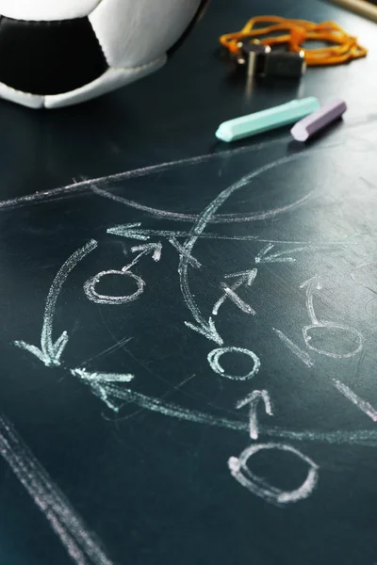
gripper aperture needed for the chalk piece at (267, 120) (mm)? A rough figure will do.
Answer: 12 millimetres
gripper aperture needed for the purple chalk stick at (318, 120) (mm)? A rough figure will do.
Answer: 11 millimetres
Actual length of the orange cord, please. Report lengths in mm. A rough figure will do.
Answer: 109 millimetres
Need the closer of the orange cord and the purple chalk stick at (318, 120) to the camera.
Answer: the purple chalk stick
